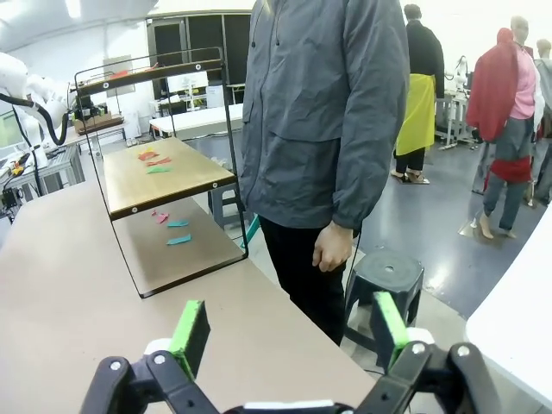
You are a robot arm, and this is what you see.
Input: what is distance of the shelf at pixel (165, 177) to the camera
Measure in cm.
Output: 51.5 cm
Input: Which one is less deep in the scene, the black stool at pixel (383, 275) or the spot at pixel (464, 297)?
Output: the black stool at pixel (383, 275)
Input: Length of the straight line joining the spot at pixel (448, 379) and the black stool at pixel (383, 275)? Measure in cm.
Output: 120.1 cm
